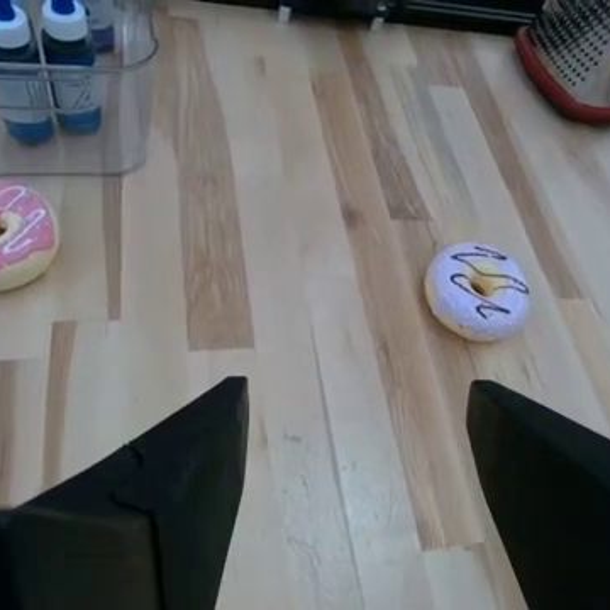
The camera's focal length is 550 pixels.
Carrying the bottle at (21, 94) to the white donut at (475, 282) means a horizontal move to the right in the frame.
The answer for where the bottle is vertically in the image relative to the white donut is up.
